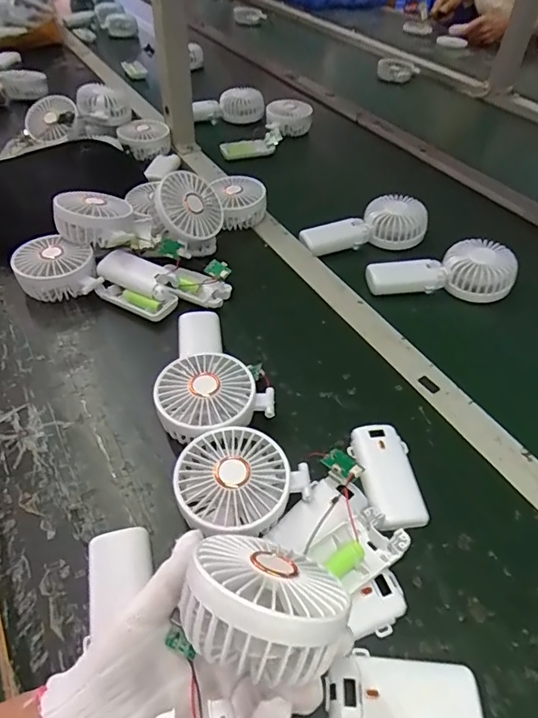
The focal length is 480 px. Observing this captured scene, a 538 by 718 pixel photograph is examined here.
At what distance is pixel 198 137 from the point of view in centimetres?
90.2

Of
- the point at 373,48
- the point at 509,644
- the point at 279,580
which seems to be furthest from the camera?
the point at 373,48

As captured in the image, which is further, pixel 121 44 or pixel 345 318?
pixel 121 44

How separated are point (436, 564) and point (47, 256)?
512 millimetres

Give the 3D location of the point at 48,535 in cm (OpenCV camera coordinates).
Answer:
(-17.0, 13.6, 36.8)

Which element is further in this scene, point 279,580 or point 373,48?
point 373,48

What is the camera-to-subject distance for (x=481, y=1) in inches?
66.71

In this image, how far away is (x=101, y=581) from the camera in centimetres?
32.7

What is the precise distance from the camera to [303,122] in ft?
3.177

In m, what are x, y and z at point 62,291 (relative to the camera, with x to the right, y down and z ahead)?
(-0.241, -0.079, 0.558)

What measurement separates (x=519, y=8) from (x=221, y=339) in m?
1.173

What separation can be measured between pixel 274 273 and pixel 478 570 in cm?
39.9

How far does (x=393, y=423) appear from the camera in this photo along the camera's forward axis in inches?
17.79

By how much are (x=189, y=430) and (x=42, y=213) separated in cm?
45.3

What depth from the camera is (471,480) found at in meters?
0.414

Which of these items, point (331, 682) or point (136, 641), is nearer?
point (136, 641)

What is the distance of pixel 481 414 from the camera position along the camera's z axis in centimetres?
46.2

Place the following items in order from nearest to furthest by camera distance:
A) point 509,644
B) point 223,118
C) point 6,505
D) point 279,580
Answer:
point 279,580 → point 509,644 → point 6,505 → point 223,118

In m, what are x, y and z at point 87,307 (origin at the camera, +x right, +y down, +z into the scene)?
(-0.212, -0.061, 0.559)

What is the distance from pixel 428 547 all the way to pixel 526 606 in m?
0.075

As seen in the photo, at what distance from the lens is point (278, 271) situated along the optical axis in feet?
2.027

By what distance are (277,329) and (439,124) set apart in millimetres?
1189

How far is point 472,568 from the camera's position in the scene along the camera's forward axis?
0.365 m
